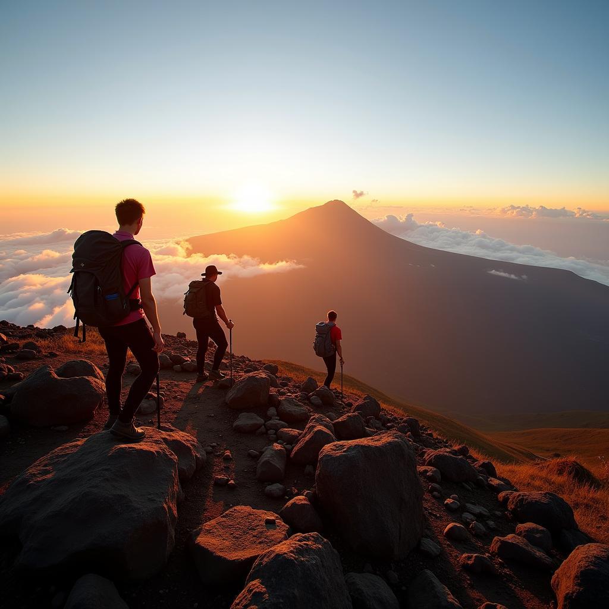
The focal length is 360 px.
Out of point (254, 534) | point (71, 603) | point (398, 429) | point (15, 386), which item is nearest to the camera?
point (71, 603)

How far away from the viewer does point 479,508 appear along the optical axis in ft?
24.5

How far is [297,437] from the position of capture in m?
8.04

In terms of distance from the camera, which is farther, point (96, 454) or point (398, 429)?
point (398, 429)

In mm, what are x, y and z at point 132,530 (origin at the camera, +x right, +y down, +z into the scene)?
(-1941, 2544, 4012)

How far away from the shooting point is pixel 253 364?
50.4 feet

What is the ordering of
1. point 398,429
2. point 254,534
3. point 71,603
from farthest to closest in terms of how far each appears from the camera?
1. point 398,429
2. point 254,534
3. point 71,603

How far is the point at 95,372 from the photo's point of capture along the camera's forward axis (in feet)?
30.1

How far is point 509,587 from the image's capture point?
5391 millimetres

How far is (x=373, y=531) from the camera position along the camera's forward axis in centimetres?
529

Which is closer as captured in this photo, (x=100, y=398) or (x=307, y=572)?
(x=307, y=572)

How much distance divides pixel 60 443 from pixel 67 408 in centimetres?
80

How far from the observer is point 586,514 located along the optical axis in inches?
368

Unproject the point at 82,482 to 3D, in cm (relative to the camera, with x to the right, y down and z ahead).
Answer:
(-274, 221, 441)

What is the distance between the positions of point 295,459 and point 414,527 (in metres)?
2.48

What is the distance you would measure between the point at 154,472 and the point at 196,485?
1561 millimetres

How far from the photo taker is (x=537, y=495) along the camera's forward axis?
7.54 metres

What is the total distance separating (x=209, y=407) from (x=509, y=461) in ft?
82.6

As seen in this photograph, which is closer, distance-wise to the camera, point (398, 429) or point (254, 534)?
point (254, 534)

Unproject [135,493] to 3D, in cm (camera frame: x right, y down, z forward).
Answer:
(-209, 234, 440)

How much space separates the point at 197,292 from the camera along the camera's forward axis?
10.5 m

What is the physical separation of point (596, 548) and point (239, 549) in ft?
17.2

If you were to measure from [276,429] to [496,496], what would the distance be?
540cm
